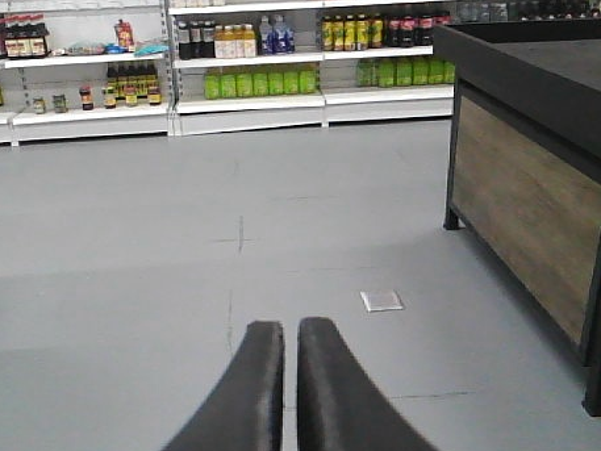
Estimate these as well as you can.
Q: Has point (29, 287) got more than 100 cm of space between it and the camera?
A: yep
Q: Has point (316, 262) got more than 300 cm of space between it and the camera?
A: nope
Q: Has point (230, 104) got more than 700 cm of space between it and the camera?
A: nope
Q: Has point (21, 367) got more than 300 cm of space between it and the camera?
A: nope
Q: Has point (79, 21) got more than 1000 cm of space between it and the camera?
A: nope
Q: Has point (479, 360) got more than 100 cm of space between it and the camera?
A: yep
